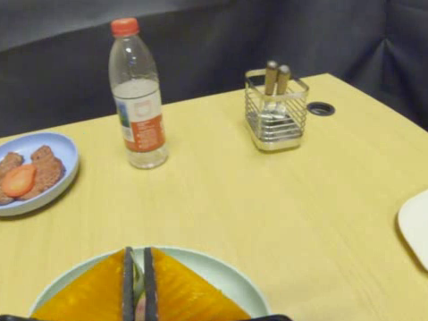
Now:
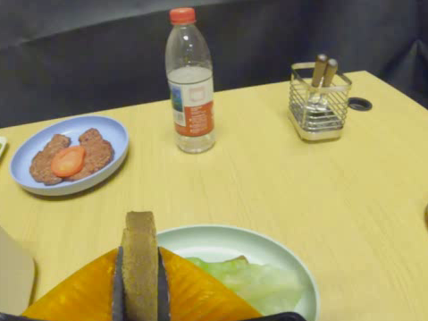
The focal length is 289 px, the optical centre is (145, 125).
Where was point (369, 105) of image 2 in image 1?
[332, 110]
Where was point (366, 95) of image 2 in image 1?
[329, 99]
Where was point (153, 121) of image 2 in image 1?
[105, 136]
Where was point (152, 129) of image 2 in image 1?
[104, 144]
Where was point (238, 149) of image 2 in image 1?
[191, 163]
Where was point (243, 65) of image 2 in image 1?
[199, 74]
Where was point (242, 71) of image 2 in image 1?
[198, 79]
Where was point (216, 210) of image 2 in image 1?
[167, 228]
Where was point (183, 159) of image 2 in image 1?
[135, 175]
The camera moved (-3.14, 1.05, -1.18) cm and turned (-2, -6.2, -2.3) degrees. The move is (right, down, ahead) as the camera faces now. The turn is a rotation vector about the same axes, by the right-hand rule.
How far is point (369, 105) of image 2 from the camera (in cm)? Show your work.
Match in image 1: (332, 110)
Lens distortion: too large to triangulate
Depth ≈ 43.2 cm
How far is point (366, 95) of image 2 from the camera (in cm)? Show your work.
Match in image 1: (329, 99)
Lens distortion: too large to triangulate
Depth ≈ 47.4 cm
